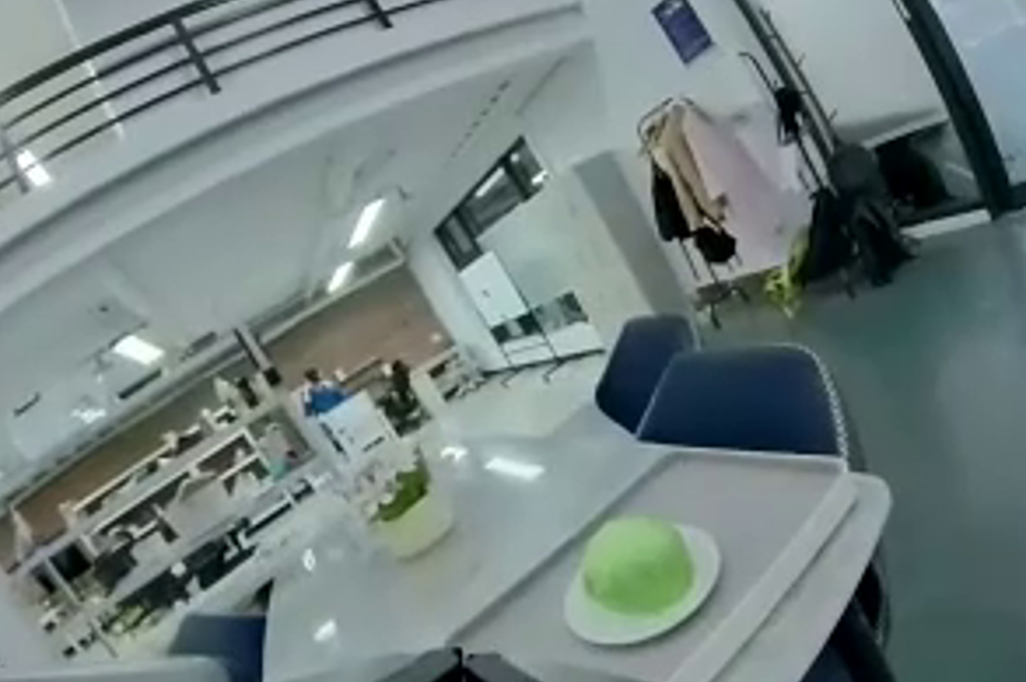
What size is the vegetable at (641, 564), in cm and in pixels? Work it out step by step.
Real size: about 9.9 cm
Opposite edges: (583, 564), (695, 564)
Size in pixels = 695 - 583 = 112 px
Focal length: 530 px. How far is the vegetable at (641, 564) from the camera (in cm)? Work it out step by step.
Distance from the camera = focal length * real size / size in pixels = 530 * 9.9 / 112 = 46.8 cm
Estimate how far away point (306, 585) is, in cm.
107.7
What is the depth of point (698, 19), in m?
2.929
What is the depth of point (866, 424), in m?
1.732
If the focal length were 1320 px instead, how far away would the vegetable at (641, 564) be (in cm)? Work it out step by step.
Distance from the camera = focal length * real size / size in pixels = 1320 * 9.9 / 112 = 116.7 cm
